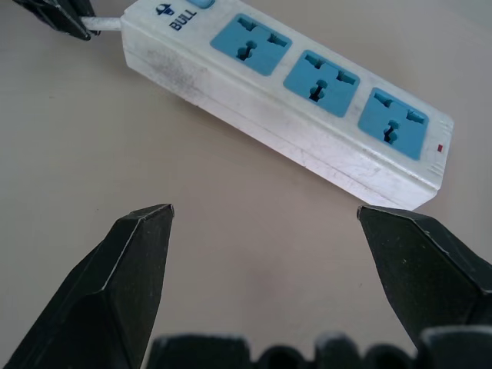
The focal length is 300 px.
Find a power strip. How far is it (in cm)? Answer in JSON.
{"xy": [287, 91], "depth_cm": 16.2}
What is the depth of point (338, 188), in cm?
18.6
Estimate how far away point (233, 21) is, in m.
0.177
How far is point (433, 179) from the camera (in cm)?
15.2
